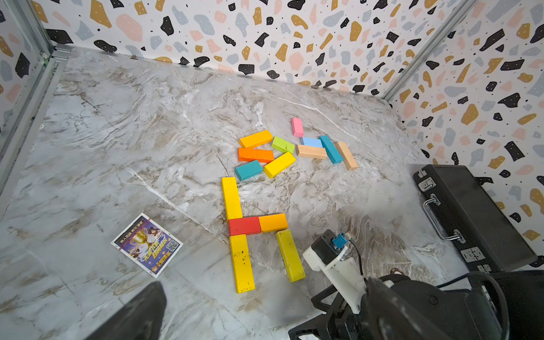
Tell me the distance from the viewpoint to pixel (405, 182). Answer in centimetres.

64.5 centimetres

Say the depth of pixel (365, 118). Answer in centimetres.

77.2 centimetres

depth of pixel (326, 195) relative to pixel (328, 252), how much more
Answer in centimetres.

25.1 centimetres

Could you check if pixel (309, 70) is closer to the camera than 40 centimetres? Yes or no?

no

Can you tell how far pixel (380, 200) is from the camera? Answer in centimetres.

56.8 centimetres

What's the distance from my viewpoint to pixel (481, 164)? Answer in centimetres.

67.1 centimetres

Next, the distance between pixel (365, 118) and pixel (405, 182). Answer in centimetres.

25.7 centimetres

